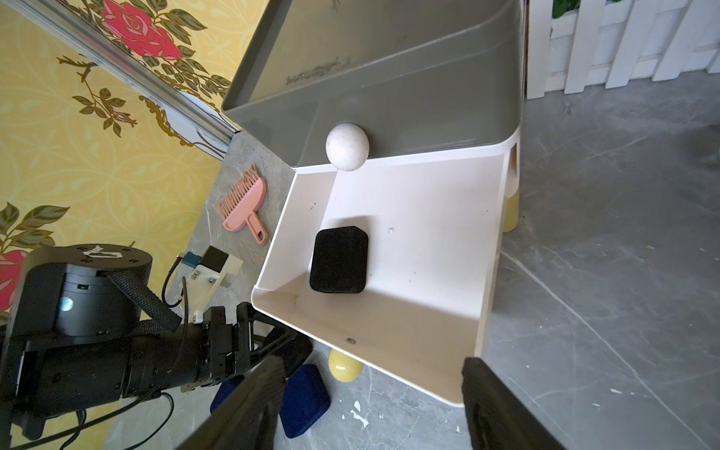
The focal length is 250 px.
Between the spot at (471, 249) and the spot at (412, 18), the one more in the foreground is the spot at (412, 18).
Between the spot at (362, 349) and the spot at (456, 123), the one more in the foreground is the spot at (456, 123).
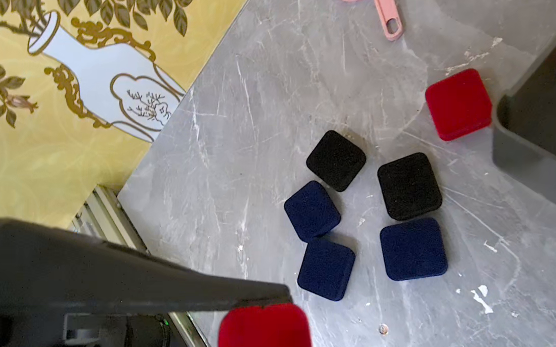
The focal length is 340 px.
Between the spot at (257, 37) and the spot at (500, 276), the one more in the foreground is the spot at (500, 276).
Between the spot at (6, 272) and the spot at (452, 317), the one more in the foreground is the spot at (6, 272).
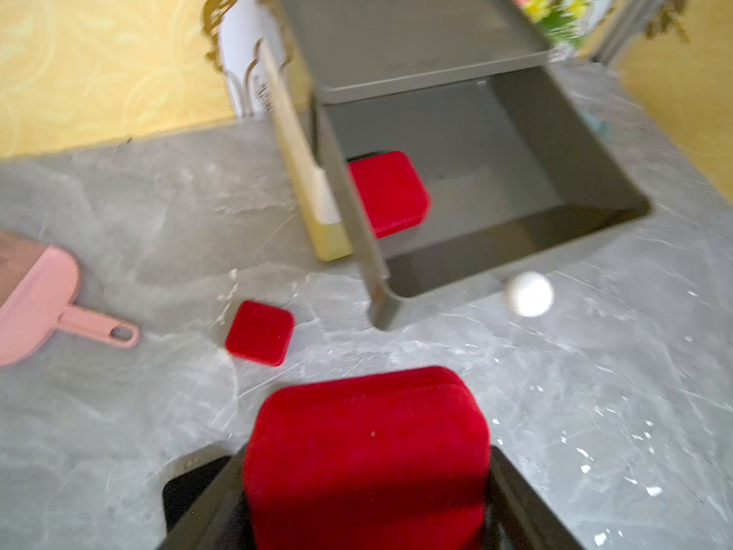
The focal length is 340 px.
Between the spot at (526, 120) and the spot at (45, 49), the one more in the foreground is the spot at (526, 120).
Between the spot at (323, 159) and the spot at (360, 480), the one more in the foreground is the spot at (360, 480).
